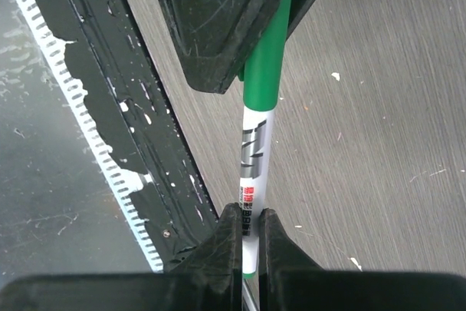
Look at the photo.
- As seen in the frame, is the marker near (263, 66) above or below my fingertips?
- above
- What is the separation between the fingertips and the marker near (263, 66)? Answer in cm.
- 7cm
